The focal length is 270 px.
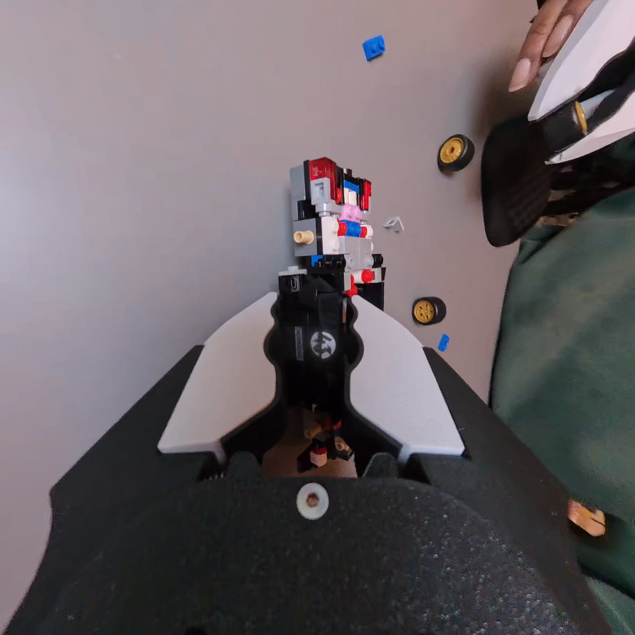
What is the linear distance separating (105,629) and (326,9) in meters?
0.231

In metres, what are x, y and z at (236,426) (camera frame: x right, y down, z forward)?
(-0.020, 0.027, 0.065)

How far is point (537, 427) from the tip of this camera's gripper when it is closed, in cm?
35.8

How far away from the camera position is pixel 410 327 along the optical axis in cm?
23.0

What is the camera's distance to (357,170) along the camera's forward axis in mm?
169

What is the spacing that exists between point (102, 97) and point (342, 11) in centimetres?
13.8

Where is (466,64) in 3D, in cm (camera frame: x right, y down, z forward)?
(12.8, -21.6, 22.8)

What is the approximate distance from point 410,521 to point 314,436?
9.3cm

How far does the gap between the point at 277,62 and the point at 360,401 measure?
0.519 ft

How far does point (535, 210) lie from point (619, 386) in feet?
0.710

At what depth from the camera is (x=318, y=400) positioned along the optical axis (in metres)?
0.128

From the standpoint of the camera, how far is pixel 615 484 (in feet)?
0.895

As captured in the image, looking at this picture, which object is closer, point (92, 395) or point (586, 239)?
point (92, 395)

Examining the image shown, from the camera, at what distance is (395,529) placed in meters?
0.045

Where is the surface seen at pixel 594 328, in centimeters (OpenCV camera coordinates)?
(31.1, 1.2, 29.9)

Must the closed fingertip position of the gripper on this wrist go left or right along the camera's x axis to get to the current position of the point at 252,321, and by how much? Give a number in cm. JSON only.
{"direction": "left", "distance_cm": 2.4}

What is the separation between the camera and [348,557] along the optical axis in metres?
0.042

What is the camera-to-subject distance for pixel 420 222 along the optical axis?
0.716 ft

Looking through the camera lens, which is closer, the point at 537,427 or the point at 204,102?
the point at 204,102

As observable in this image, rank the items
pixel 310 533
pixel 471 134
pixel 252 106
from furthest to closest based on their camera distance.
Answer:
pixel 471 134, pixel 252 106, pixel 310 533

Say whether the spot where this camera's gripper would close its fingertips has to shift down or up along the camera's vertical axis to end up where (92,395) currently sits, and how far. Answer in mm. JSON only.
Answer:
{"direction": "down", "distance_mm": 39}

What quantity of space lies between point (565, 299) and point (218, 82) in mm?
402

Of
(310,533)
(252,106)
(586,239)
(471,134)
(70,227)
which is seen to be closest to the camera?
(310,533)

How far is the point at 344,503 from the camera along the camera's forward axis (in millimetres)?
49

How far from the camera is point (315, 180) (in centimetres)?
11.6

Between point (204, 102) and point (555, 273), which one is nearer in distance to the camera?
point (204, 102)

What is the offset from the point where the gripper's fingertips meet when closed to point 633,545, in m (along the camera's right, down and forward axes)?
(0.307, 0.230, 0.115)
